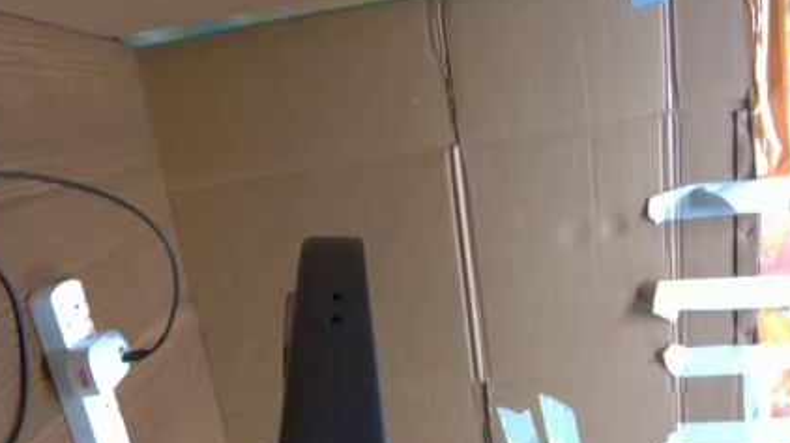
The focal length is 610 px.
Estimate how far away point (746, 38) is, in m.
0.813
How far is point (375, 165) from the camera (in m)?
0.893
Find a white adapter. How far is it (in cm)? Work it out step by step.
Location: (90, 367)
Edges: (59, 392), (128, 370)
Span in pixels = sqrt((128 - 59)**2 + (392 - 370)**2) = 72 px
Actual span ~ 6.5 cm
Depth = focal length * actual span / span in pixels = 610 * 6.5 / 72 = 55.1 cm
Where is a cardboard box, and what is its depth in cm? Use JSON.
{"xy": [465, 124], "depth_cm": 86.8}
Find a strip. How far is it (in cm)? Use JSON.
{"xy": [764, 292], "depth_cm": 91.0}
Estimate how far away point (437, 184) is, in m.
0.893
